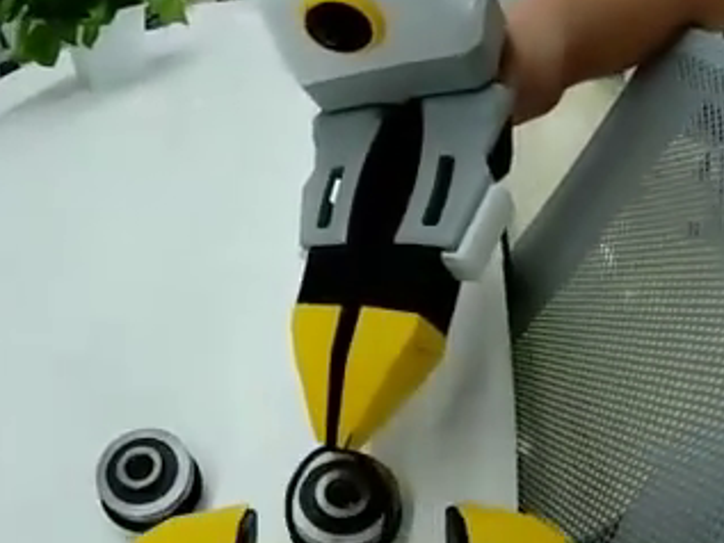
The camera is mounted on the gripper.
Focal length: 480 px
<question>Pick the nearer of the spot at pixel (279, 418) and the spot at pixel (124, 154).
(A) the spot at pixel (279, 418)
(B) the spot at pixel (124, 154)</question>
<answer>(A)</answer>
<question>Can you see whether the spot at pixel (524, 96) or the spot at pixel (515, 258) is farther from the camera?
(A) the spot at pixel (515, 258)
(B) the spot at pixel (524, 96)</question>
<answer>(A)</answer>
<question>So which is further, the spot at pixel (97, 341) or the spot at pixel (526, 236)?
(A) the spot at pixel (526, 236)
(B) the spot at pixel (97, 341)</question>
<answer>(A)</answer>
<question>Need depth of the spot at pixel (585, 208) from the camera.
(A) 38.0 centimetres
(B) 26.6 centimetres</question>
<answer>(B)</answer>
